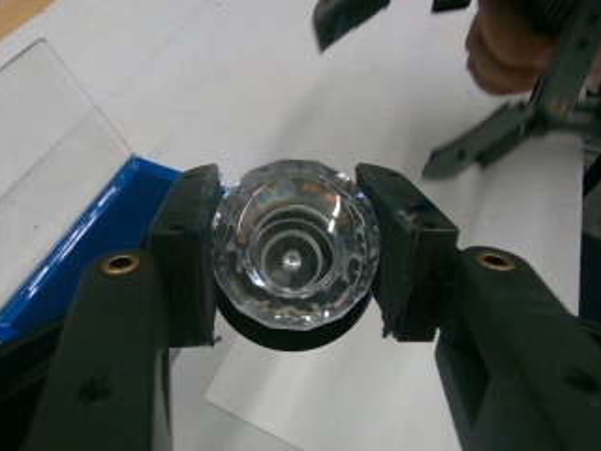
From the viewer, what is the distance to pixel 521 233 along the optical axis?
0.259m

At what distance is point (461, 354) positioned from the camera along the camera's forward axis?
7.9 cm

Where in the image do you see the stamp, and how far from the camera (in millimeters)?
(295, 252), 94 millimeters

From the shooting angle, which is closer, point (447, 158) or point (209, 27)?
point (447, 158)

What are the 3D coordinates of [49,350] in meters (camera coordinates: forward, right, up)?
(0.068, -0.044, -0.022)

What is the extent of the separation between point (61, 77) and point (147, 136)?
3.24 inches

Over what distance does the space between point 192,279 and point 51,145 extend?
20.4 centimetres

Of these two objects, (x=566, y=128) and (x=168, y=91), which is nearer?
(x=566, y=128)

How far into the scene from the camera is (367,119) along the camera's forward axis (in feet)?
1.019

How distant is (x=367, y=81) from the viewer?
336 mm

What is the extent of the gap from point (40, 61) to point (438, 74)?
0.950 feet

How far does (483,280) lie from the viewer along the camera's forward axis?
0.244ft

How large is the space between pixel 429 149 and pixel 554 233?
0.094 metres

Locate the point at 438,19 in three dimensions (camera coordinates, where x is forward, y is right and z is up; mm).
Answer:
(390, 128, 192)

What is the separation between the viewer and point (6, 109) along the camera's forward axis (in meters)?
0.199

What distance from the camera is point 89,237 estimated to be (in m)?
0.225

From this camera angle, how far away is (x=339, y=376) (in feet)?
0.673

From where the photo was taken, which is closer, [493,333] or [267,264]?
[493,333]
